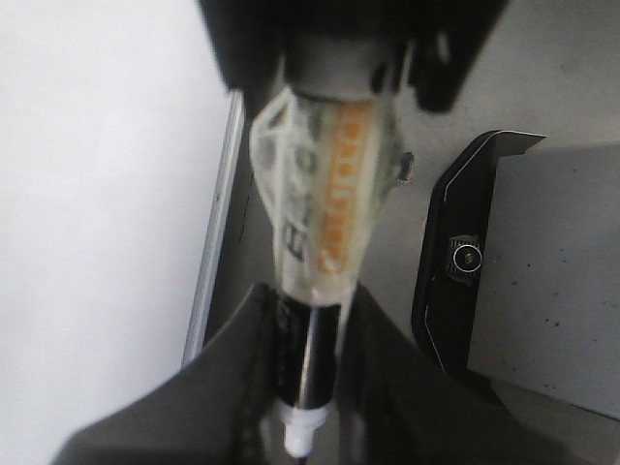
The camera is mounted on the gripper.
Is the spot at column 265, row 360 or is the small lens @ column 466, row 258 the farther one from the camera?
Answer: The small lens @ column 466, row 258.
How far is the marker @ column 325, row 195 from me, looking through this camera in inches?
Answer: 3.1 inches.
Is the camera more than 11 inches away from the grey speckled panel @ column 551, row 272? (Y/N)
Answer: Y.
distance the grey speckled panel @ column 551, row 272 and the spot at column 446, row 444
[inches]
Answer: 25.2 inches.
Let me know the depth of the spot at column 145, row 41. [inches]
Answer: 13.6 inches.
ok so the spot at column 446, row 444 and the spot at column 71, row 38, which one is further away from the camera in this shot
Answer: The spot at column 71, row 38.
